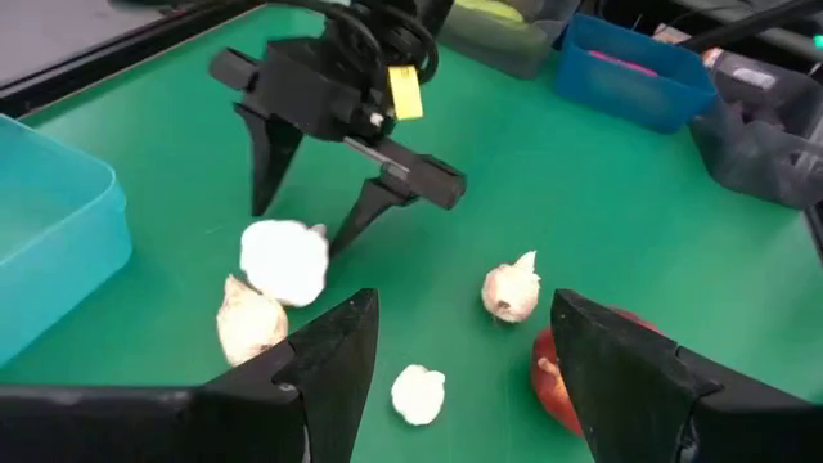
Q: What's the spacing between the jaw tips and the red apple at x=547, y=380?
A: It's 17.1 cm.
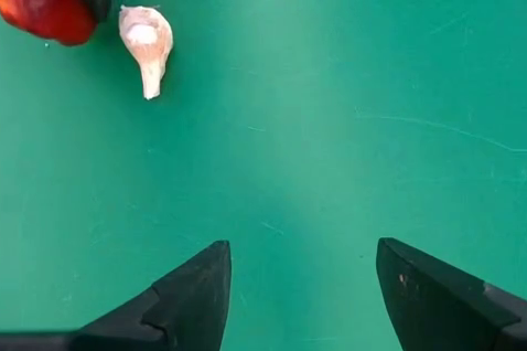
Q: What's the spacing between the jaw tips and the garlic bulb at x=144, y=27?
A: It's 24.2 cm.
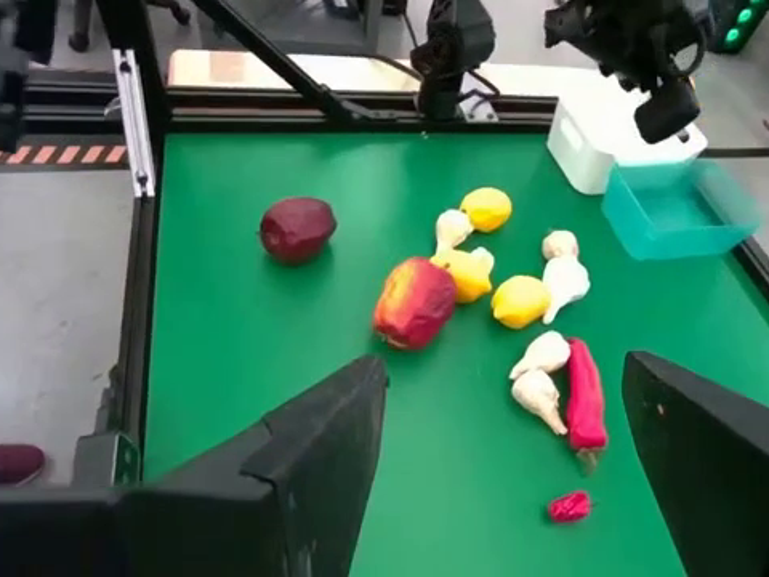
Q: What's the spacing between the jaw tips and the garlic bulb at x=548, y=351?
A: It's 42.2 cm.
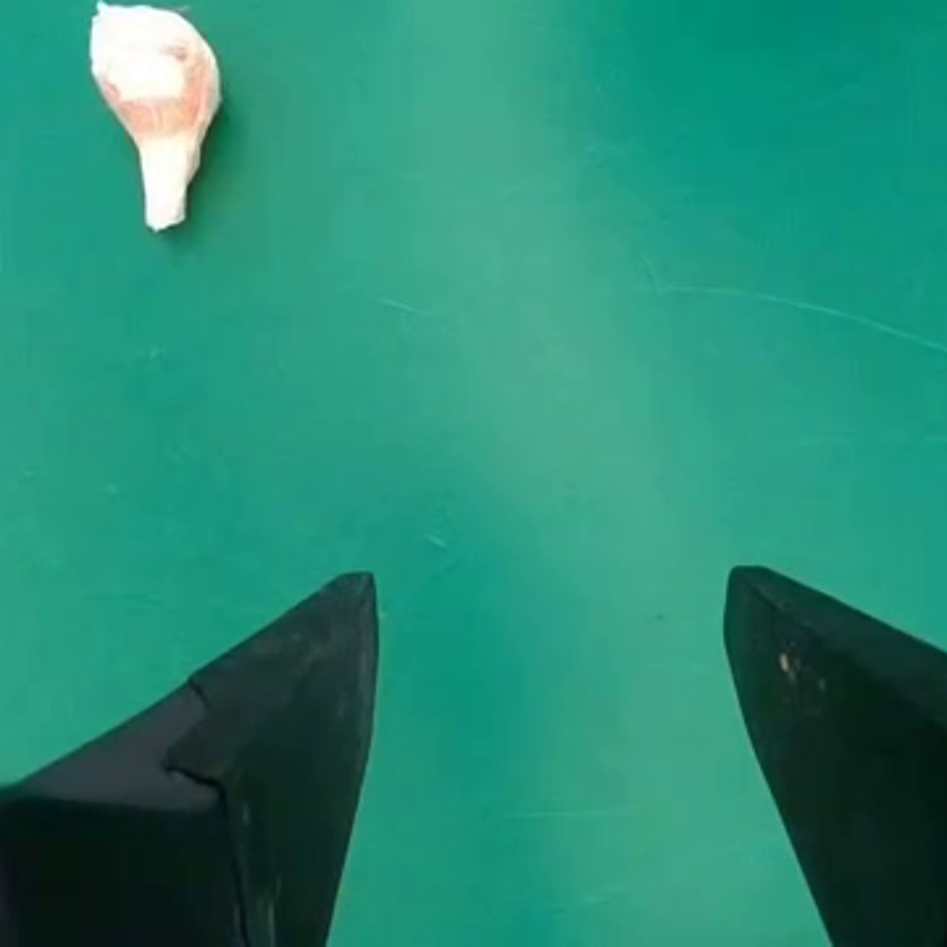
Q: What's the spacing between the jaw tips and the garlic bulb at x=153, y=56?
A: It's 24.2 cm.
